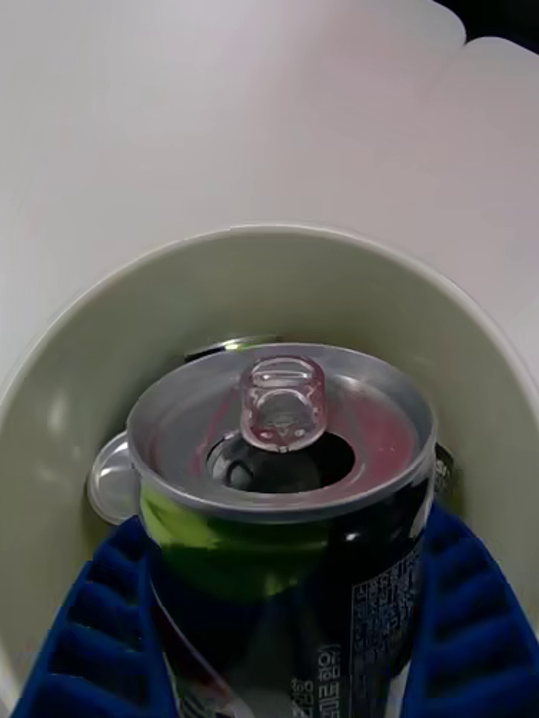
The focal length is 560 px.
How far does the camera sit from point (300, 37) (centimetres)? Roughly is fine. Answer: Around 54 centimetres.
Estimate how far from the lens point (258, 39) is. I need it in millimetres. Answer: Around 544 millimetres.
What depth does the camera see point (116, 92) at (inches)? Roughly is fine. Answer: Around 21 inches.
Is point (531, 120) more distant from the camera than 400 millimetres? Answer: Yes.
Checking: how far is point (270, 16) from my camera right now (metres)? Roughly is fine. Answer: Around 0.55 metres.
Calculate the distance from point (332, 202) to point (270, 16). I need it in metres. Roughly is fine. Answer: Around 0.23 metres.
